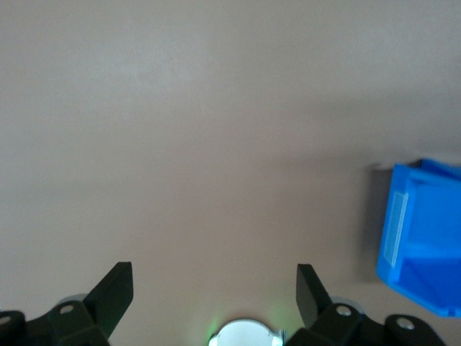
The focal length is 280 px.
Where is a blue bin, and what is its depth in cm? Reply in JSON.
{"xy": [420, 254], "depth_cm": 58.7}
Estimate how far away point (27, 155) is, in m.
0.578
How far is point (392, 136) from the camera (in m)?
0.519
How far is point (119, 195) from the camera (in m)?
0.592
